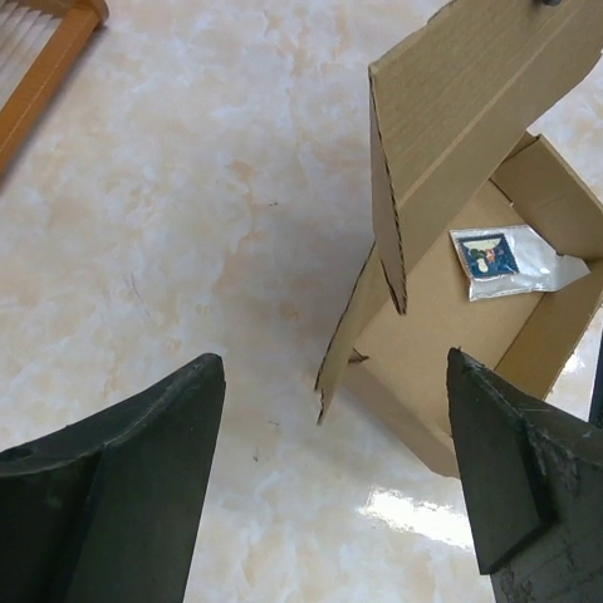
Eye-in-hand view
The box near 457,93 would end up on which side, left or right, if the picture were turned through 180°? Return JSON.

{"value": "left"}

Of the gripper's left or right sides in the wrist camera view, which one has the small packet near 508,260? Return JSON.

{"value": "right"}

